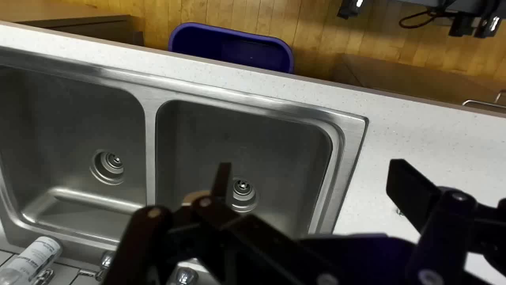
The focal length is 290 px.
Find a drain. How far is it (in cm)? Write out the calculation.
Location: (106, 167)
Opposite edges: (92, 163), (123, 171)
Size in the image = sqrt((123 - 92)^2 + (171 - 163)^2) = 32 px
Actual size: about 9.0 cm
Distance = focal length * actual size / size in the image = 290 * 9.0 / 32 = 81.6 cm
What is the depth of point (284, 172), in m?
0.737
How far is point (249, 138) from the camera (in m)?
0.712
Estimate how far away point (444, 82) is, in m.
1.032
